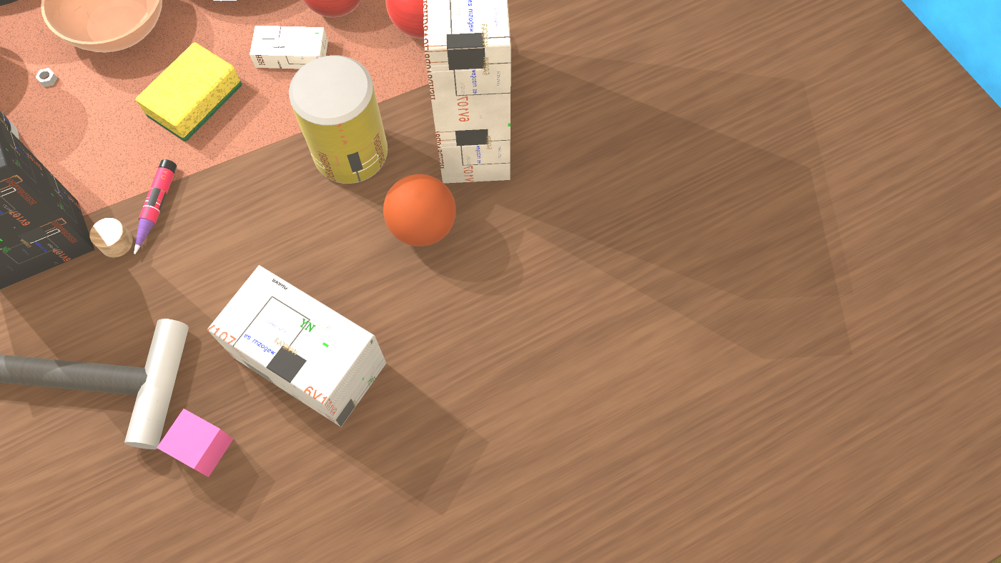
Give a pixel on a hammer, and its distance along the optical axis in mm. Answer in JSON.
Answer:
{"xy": [115, 379], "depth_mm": 732}

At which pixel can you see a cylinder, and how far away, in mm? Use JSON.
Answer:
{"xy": [111, 237], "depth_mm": 788}

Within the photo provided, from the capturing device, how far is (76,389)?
741 millimetres

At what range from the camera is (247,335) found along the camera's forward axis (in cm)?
69.4

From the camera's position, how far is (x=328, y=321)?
0.70m

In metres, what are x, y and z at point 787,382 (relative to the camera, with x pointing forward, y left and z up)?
(0.753, -0.254, -0.089)

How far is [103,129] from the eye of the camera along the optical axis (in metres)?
0.86

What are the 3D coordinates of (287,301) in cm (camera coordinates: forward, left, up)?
(70.5, 17.7, -1.7)

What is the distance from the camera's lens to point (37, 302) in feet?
2.59

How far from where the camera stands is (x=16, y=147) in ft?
2.33

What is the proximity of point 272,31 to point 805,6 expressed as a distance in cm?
56.6

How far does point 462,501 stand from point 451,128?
0.32 metres

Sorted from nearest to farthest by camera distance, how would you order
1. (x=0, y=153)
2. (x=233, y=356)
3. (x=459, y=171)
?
(x=0, y=153) → (x=233, y=356) → (x=459, y=171)

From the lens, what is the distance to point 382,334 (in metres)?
0.77

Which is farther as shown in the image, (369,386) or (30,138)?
(30,138)

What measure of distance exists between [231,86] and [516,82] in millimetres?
291

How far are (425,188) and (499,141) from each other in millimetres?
81

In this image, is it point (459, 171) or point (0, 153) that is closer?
point (0, 153)

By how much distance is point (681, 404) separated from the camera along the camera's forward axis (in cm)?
74.6
